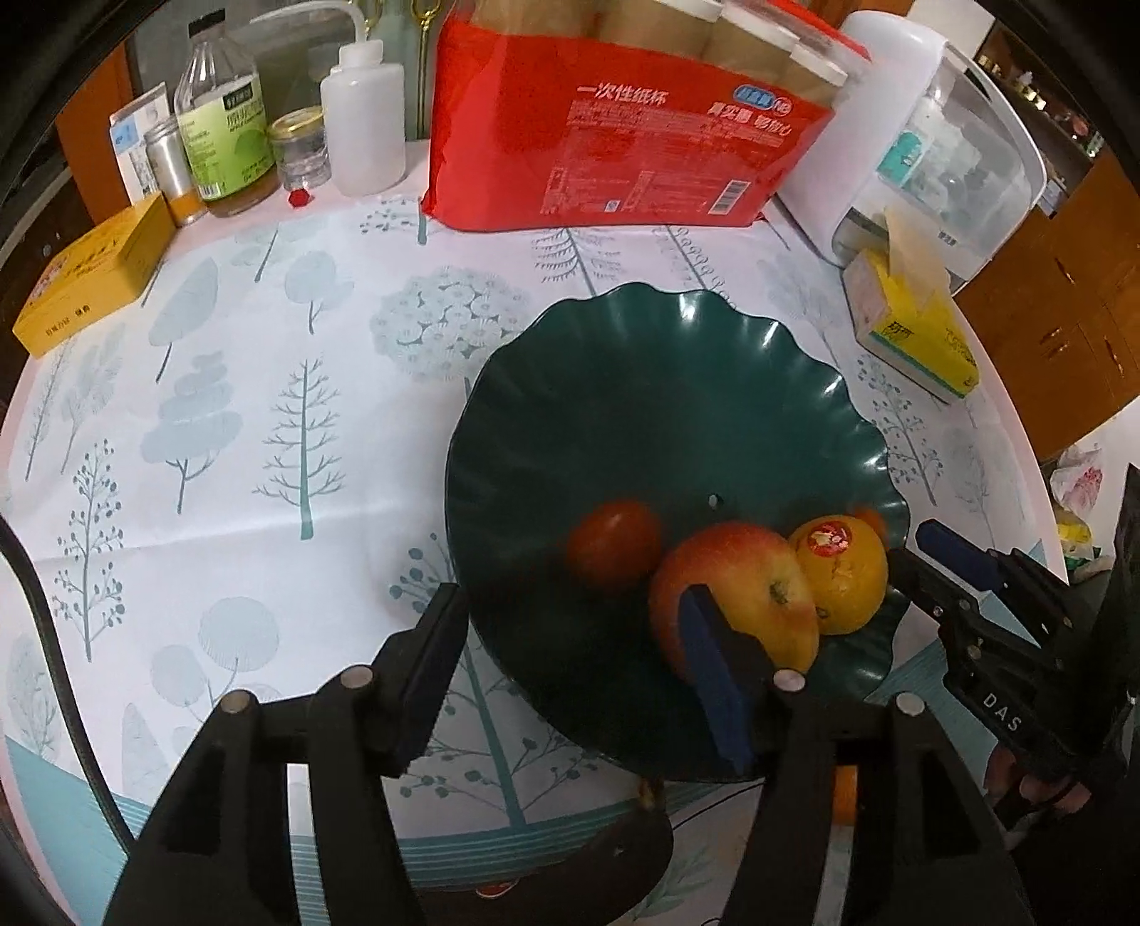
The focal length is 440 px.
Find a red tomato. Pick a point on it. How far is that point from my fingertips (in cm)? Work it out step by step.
Where the fingertips would meet: at (566, 597), depth ≈ 13.1 cm
Red tomato: at (615, 545), depth ≈ 15.4 cm
Ahead = object depth - fingertip depth = 15.4 - 13.1 = 2.3 cm
Right of the fingertips ≈ 1.7 cm
Down from the fingertips ≈ -1.3 cm
Distance = √(ahead² + right² + down²) = √(2.3² + 1.7² + (-1.3)²) = 3.1 cm
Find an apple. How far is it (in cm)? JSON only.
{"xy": [741, 591], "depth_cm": 12.3}
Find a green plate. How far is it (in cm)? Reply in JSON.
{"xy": [662, 371], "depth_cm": 21.9}
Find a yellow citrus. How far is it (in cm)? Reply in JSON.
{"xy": [843, 578], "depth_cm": 14.7}
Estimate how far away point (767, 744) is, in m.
0.063
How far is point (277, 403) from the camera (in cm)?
18.3
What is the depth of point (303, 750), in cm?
6.3
